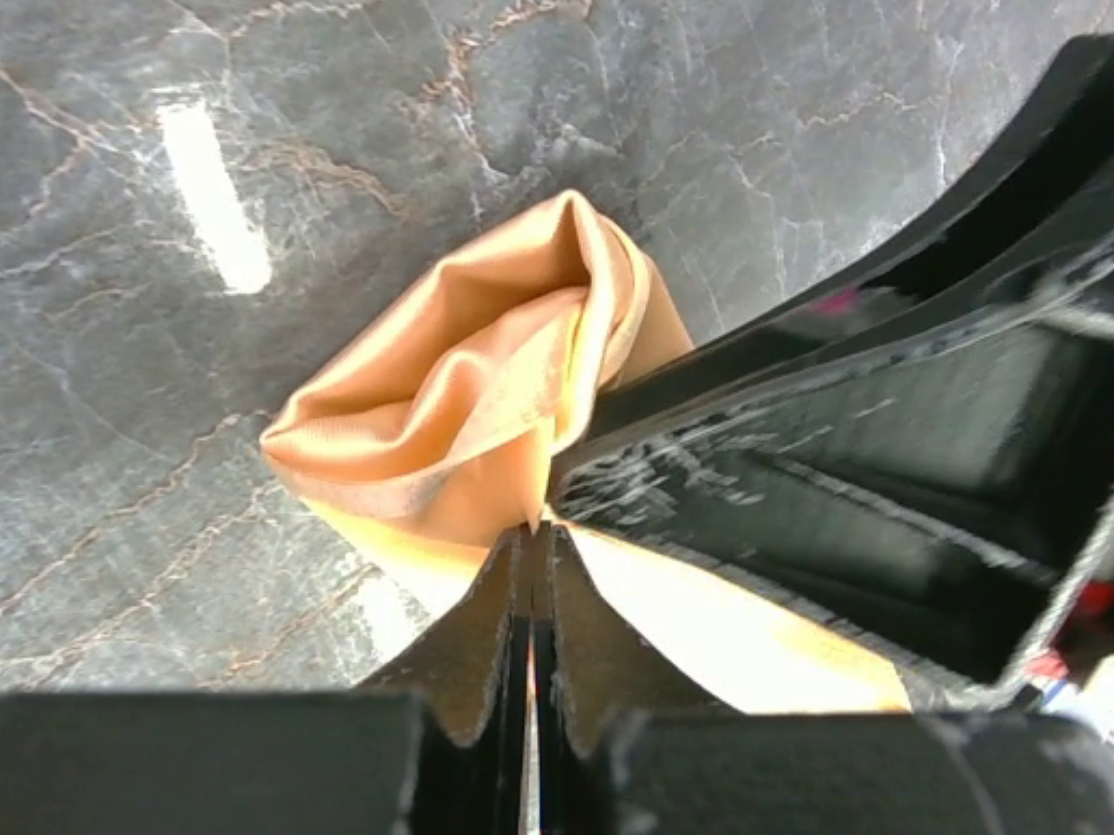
- the peach napkin at 417,443 end-to-end length: 2.9 inches
- the peach napkin at 417,443 width, estimated: 1.6 inches
